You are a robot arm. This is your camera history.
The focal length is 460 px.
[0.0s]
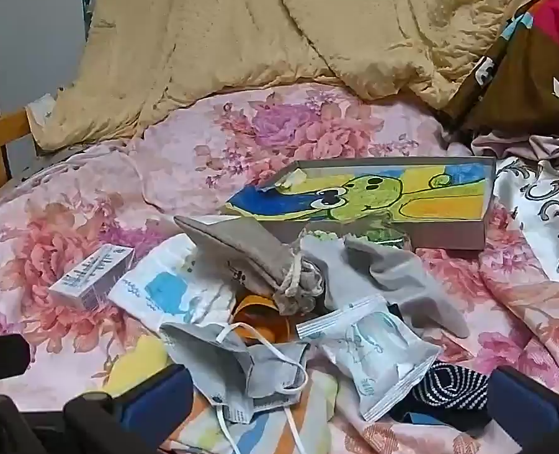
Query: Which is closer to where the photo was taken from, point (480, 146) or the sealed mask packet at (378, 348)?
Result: the sealed mask packet at (378, 348)
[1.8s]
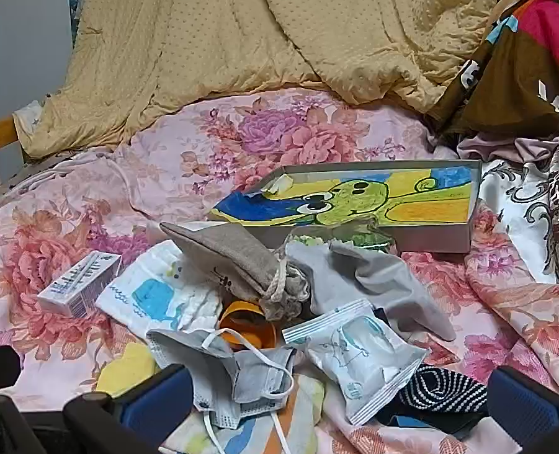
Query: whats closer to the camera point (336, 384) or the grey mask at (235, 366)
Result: the grey mask at (235, 366)
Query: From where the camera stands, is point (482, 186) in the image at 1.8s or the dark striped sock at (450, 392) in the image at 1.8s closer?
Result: the dark striped sock at (450, 392) in the image at 1.8s
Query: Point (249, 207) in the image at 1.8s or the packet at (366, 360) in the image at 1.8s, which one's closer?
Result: the packet at (366, 360) in the image at 1.8s
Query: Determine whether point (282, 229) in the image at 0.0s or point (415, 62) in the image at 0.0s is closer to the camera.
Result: point (282, 229) in the image at 0.0s
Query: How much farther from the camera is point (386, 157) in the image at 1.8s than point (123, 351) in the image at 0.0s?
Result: 47.2 centimetres
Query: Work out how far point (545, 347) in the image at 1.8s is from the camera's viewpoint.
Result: 28.5 centimetres
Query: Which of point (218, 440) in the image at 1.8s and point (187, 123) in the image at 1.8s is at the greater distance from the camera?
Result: point (187, 123) in the image at 1.8s
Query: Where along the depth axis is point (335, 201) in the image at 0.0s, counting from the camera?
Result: 70.7 centimetres
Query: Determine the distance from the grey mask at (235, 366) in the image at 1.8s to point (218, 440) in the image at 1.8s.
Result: 5.2 centimetres
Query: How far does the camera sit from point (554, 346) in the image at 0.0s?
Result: 28.1 centimetres
